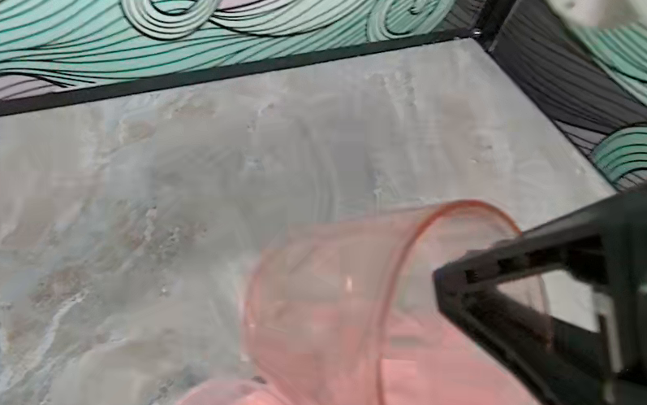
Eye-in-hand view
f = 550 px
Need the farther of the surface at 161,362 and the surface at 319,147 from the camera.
the surface at 319,147
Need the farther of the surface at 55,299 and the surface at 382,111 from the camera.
the surface at 382,111
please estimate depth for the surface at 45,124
50.5 cm
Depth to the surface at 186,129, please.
54.8 cm
